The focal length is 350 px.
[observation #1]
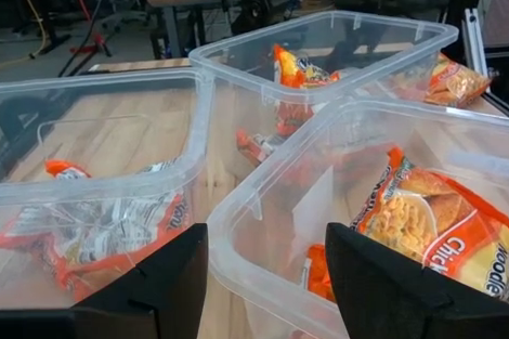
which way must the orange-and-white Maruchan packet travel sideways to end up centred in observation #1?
left
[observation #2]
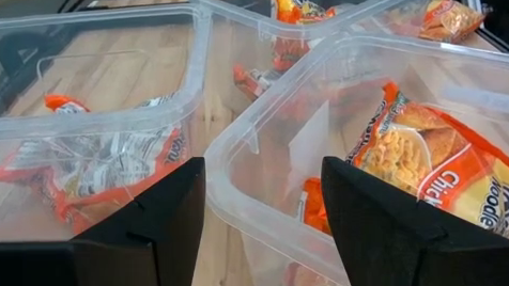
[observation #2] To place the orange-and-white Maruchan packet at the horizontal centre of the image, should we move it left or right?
left
